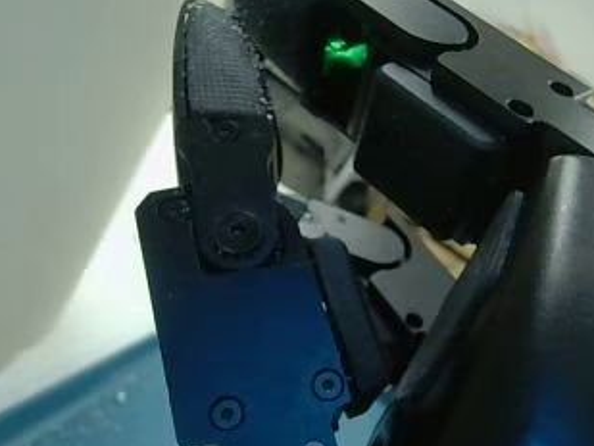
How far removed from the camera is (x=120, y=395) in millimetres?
206

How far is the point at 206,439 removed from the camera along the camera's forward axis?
0.241 feet

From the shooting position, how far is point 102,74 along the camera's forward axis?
0.160 m

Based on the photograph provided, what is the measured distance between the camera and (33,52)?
5.94 inches

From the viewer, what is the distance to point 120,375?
0.214m

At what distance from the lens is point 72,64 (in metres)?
0.155

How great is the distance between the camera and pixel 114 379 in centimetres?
21.0

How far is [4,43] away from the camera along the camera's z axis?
0.148m

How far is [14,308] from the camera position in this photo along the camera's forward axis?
0.608 ft

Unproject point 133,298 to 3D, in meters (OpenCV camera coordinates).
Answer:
(-0.072, 0.035, 0.267)

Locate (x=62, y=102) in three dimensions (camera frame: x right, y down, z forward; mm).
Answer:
(-59, -30, 160)
